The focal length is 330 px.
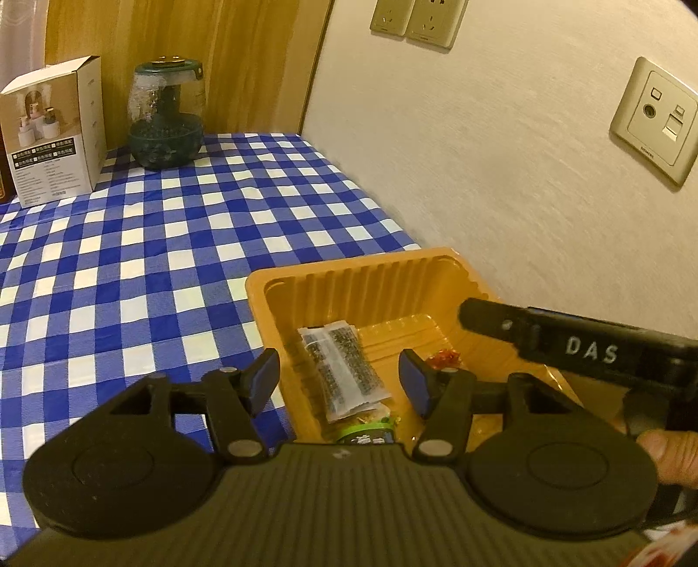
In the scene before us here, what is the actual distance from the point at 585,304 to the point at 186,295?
1.250 feet

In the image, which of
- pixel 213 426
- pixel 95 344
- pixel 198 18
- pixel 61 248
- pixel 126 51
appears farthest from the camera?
pixel 198 18

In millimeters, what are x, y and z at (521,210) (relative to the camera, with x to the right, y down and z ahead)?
(187, -67, 295)

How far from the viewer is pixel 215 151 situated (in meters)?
0.50

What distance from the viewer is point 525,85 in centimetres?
24.9

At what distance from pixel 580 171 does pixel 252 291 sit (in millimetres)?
301

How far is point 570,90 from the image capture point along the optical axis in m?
0.21

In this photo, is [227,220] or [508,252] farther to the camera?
[227,220]

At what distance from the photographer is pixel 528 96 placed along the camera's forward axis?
25.1 centimetres

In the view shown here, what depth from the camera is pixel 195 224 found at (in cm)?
35.4

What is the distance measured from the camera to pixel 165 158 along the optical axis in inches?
16.13

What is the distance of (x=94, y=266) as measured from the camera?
0.27 metres

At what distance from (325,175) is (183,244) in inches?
10.58

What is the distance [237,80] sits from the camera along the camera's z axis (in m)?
0.49

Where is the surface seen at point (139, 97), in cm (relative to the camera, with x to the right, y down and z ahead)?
(-27.6, -24.6, 33.7)

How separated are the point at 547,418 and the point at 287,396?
0.452 feet

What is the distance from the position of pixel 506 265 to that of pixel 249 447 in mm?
335

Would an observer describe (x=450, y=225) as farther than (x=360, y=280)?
Yes

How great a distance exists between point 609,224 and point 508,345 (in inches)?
5.80

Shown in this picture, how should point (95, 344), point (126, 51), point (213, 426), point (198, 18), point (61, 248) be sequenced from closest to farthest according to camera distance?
1. point (213, 426)
2. point (95, 344)
3. point (61, 248)
4. point (126, 51)
5. point (198, 18)

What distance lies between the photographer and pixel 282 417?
0.22 meters

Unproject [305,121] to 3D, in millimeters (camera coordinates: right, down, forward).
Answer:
(-72, -319, 619)

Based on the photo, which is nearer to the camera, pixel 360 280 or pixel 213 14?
pixel 360 280
